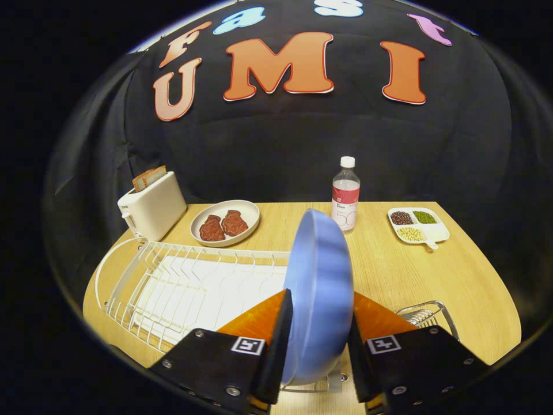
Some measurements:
For the plate seen at [317, 282] versus the rack seen at [171, 288], closer to the camera is the plate.
Comparing how far the basket seen at [428, 314] and the point at [373, 177] are from the camera, the farther is the point at [373, 177].
The point at [243, 104] appears at a camera distance of 0.52 m.
From the rack seen at [171, 288] to the basket seen at [428, 314] it is 0.48 m.
The camera sees the point at [298, 195] at a depth of 0.65 m.
Measured from the camera, the point at [431, 248] is 0.30 m away.
